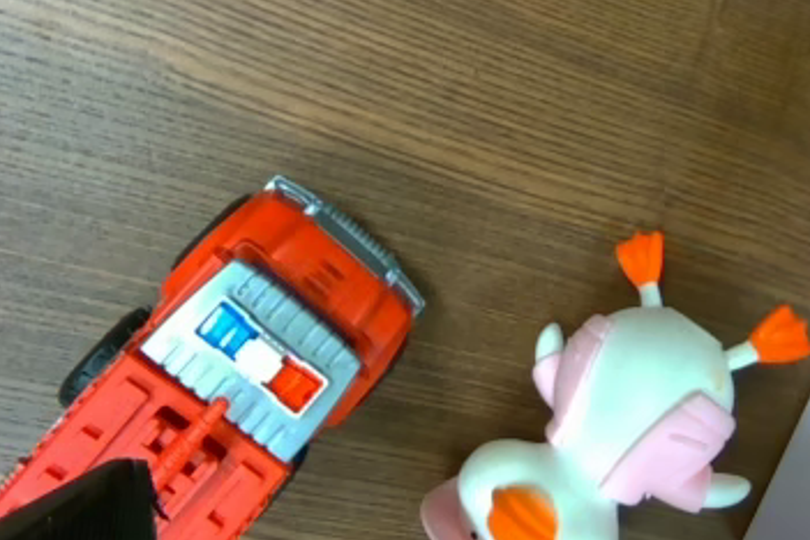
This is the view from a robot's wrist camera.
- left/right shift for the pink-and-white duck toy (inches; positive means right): +1.3
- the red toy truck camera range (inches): 6.2
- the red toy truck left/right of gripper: left
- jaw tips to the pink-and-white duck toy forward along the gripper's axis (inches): 3.9
